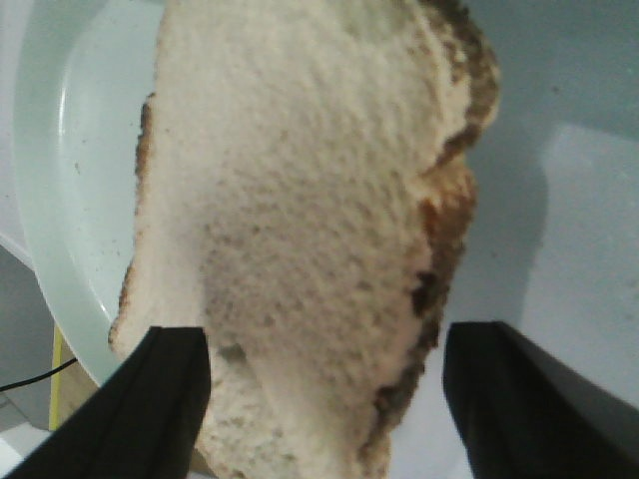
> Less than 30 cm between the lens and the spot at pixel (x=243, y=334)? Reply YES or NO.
YES
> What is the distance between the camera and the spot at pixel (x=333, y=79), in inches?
About 4.0 in.
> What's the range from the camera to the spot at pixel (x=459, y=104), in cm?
Depth: 8.7 cm.
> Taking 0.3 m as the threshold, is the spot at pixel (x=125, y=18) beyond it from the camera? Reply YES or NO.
NO
